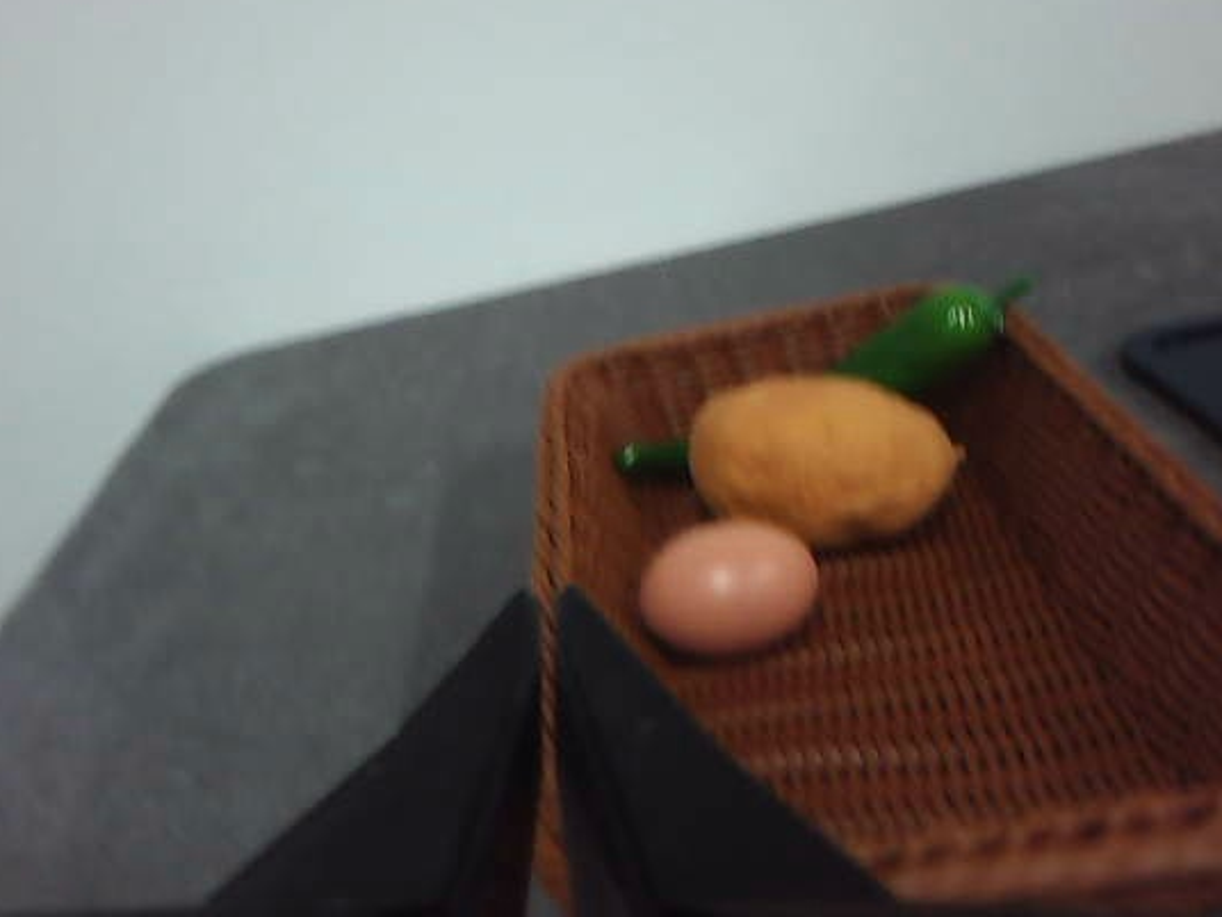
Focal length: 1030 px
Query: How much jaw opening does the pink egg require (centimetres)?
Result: about 5.8 cm
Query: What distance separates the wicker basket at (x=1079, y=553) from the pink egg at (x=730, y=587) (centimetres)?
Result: about 11.2 cm
